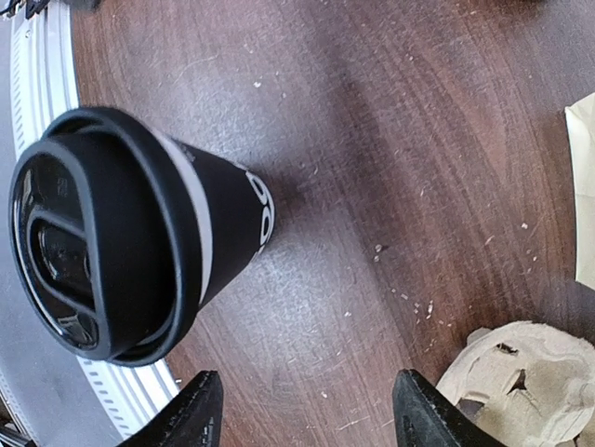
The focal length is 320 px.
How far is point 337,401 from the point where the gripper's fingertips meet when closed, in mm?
122

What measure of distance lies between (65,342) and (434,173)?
0.610ft

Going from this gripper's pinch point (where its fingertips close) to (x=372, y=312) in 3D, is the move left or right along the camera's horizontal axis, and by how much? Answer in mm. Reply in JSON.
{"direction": "right", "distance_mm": 40}

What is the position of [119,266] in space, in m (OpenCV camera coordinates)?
(-0.043, 0.011, 0.066)

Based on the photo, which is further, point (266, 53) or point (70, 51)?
point (70, 51)

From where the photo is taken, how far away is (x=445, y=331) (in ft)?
0.56

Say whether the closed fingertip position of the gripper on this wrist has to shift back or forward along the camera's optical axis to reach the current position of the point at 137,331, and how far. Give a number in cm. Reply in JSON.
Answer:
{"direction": "back", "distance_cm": 1.7}

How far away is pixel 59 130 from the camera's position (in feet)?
0.26

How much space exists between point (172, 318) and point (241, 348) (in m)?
0.14

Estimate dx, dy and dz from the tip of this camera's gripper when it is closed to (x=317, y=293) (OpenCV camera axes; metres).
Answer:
(0.008, -0.011, 0.094)

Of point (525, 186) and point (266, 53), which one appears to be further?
point (266, 53)

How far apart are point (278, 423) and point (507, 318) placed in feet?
0.58

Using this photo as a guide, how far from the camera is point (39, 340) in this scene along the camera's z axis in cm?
26.9

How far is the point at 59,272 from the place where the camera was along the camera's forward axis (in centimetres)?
8.0

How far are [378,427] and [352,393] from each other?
0.124 ft

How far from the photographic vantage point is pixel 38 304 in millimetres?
80

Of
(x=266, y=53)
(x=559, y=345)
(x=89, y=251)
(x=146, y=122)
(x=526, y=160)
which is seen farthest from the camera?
(x=146, y=122)

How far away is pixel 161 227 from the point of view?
0.08 meters

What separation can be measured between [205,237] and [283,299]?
11.1 cm

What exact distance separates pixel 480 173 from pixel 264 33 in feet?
0.51

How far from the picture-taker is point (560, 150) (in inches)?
5.59

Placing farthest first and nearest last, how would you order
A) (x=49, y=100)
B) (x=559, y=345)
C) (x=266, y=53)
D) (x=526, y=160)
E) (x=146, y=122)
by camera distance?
1. (x=49, y=100)
2. (x=146, y=122)
3. (x=266, y=53)
4. (x=526, y=160)
5. (x=559, y=345)

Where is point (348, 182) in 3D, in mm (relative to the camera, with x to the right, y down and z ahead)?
(26, -21, 175)

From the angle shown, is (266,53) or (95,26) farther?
(95,26)

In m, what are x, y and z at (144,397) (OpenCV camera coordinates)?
(-0.144, 0.160, 0.232)

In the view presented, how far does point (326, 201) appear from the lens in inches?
7.03

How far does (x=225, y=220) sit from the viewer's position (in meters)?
0.11
